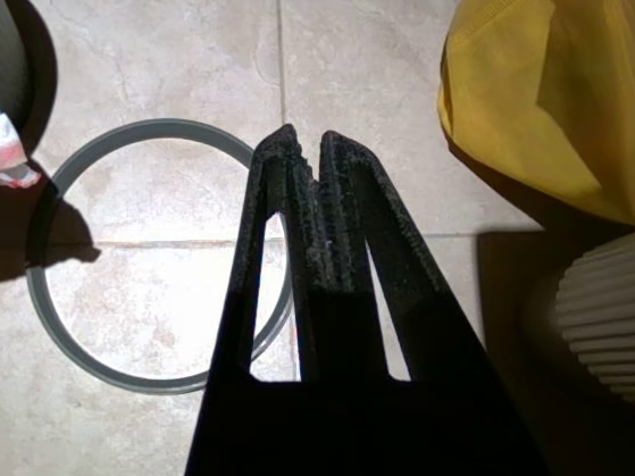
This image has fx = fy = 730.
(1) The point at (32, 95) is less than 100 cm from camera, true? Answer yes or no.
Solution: Yes
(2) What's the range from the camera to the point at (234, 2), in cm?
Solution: 73.9 cm
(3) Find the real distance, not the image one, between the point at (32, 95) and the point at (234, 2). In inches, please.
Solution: 8.9 in
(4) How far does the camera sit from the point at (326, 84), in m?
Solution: 0.732 m
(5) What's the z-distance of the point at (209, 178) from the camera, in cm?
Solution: 70.2 cm
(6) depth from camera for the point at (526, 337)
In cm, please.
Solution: 69.5 cm
